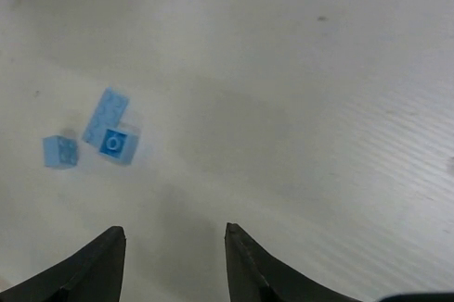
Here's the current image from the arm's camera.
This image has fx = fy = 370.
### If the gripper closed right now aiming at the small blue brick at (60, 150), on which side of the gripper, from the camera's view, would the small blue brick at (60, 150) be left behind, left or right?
left

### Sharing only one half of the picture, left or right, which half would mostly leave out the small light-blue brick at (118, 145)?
right

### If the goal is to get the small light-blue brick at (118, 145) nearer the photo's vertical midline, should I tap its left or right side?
left

